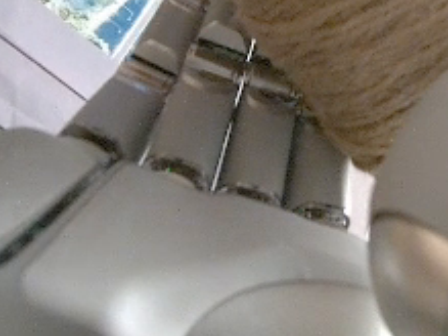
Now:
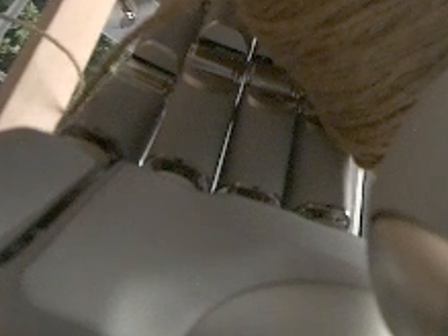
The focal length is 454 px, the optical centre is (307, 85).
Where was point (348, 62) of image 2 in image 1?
moved
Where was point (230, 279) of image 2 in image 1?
moved
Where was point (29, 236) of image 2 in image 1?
on the gripper
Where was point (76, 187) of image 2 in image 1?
on the gripper
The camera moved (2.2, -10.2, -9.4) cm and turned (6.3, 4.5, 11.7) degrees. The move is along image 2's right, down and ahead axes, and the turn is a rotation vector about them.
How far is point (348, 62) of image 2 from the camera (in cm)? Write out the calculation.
In image 1: it moved, so can't triangulate
Estimated depth ≈ 8.7 cm
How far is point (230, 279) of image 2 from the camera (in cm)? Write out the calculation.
In image 1: it moved, so can't triangulate
Estimated depth ≈ 6.4 cm
